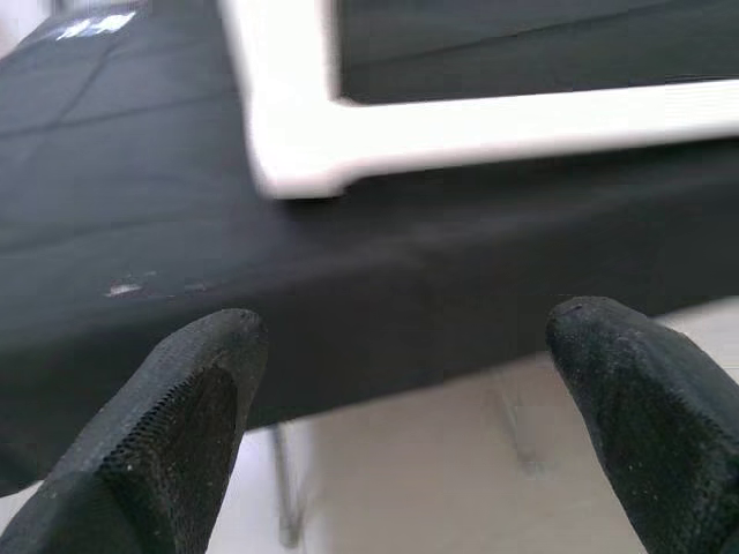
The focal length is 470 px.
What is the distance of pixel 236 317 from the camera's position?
0.298 ft

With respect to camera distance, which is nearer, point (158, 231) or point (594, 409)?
point (594, 409)

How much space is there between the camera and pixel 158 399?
0.06 metres

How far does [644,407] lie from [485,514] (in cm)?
87.8

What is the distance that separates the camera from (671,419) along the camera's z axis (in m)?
0.06

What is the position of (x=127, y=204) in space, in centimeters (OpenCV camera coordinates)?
(-13.5, -3.7, 25.9)

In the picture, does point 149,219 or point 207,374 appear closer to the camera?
point 207,374

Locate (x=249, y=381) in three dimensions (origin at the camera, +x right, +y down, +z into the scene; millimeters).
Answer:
(-23, 21, 89)

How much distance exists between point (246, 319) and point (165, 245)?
0.529 ft

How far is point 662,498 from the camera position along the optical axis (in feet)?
0.21

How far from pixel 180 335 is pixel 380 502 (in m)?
0.88

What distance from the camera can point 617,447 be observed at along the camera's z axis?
7.4 cm

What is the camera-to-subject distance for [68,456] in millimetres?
60

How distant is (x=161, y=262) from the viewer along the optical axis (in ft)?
0.73

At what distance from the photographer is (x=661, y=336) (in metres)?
0.07

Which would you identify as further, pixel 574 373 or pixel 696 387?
pixel 574 373

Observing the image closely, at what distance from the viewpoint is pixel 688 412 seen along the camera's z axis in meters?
0.06

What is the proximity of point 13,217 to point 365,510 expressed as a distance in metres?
0.78

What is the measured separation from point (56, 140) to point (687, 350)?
0.39m

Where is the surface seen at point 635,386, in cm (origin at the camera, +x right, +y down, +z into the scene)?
(4.1, 1.7, 7.1)

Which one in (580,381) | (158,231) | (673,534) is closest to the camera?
(673,534)

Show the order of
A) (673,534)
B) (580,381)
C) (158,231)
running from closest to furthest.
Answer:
(673,534) → (580,381) → (158,231)
